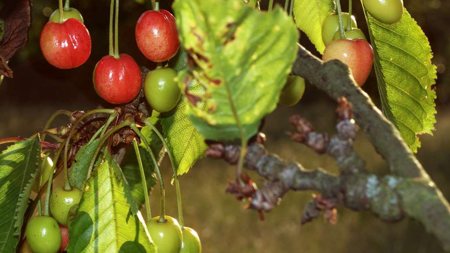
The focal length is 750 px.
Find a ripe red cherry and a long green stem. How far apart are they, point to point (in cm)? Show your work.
Ripe red cherry: pixel (157, 35), depth ≈ 26.7 cm
Long green stem: pixel (173, 167), depth ≈ 27.3 cm
Difference across the image ≈ 4.8 cm
Depth difference = 27.3 - 26.7 = 0.6 cm
Total distance = √(difference across the image² + depth difference²) = √(4.8² + 0.6²) = 4.8 cm
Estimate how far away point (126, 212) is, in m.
0.252
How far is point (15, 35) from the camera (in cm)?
28.4
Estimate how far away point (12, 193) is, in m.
0.261
